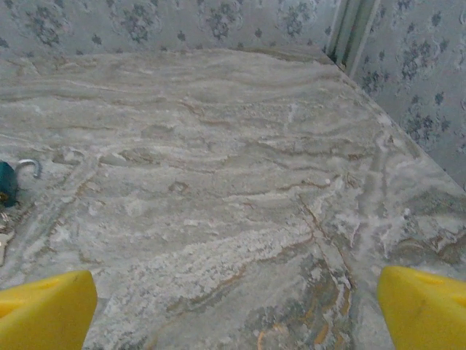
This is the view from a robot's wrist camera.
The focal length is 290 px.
Q: Compute the distance between the fingertips and the small teal padlock. Give it in centimetres. Number only.
A: 20.5
